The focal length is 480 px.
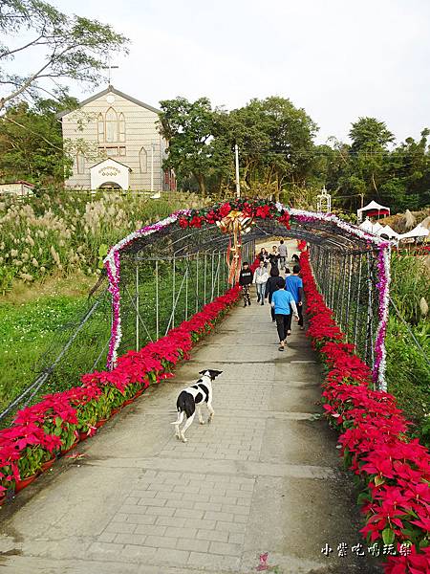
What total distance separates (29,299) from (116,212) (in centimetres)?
460

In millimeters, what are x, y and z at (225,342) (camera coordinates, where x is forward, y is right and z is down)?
(10812, 225, 1255)

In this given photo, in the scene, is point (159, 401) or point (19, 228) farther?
point (19, 228)

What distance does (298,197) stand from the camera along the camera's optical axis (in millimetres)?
37938

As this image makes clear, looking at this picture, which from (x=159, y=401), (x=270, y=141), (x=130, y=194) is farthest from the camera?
(x=270, y=141)

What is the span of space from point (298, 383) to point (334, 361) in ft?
2.67

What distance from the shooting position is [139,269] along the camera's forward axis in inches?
422

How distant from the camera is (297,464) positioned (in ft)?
15.6

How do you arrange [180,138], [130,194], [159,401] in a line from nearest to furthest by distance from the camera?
[159,401], [130,194], [180,138]

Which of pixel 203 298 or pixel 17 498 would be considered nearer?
pixel 17 498

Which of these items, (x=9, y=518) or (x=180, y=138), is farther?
(x=180, y=138)

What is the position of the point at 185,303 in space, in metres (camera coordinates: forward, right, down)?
(11.75, -0.71, 0.41)

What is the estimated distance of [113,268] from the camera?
714cm

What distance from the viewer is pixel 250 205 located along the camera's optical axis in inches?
299

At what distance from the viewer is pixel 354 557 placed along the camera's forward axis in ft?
10.9

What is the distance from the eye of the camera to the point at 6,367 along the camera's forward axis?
7660 mm

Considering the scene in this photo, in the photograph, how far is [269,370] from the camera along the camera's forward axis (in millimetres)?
8422

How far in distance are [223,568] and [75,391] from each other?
2950 mm

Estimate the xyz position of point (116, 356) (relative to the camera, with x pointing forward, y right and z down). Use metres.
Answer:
(7.14, -1.47, 1.03)

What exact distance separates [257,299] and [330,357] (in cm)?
1038

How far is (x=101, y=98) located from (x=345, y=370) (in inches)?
1192

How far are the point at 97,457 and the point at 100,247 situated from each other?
32.7 ft

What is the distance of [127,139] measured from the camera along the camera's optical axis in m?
31.9
